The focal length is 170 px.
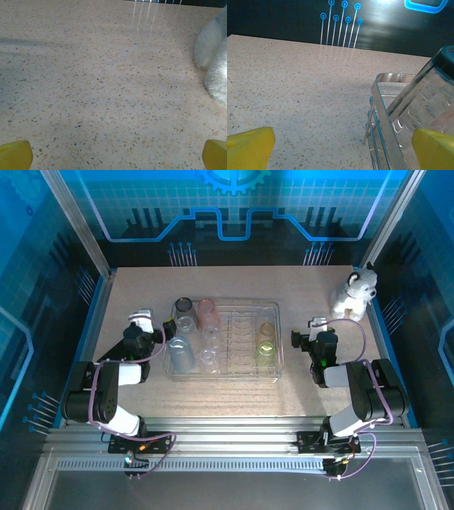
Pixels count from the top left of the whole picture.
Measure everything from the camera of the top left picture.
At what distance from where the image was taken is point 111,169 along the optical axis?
0.515 feet

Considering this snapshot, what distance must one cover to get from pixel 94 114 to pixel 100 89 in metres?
0.04

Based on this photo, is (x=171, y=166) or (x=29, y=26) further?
(x=29, y=26)

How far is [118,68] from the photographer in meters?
0.25

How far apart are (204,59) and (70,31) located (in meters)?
0.23

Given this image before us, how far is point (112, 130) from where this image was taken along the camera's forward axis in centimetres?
18.4

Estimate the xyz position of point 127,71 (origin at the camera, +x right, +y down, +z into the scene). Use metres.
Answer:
(0.020, -0.019, 0.247)

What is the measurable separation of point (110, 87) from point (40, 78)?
94 mm

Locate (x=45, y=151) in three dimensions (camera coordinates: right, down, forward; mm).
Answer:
(-65, 64, 164)

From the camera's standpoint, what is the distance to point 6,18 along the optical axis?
12.83 inches

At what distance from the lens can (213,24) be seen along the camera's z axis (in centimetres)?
24.1

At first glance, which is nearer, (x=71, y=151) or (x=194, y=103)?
(x=71, y=151)

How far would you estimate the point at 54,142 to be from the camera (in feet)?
0.56

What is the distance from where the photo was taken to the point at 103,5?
0.39m

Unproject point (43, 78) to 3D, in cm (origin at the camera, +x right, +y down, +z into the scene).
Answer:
(-9.3, -0.9, 22.9)

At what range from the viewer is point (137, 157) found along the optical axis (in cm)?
16.6

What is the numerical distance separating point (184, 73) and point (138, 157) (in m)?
0.15

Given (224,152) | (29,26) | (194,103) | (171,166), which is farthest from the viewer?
(29,26)

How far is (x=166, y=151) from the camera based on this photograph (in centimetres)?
17.1

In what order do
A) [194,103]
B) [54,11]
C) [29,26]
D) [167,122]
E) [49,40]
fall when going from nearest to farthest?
[167,122]
[194,103]
[49,40]
[29,26]
[54,11]

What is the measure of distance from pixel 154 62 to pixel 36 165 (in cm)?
20.4

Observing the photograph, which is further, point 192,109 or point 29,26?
point 29,26

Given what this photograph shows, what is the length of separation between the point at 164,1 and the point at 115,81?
301 millimetres
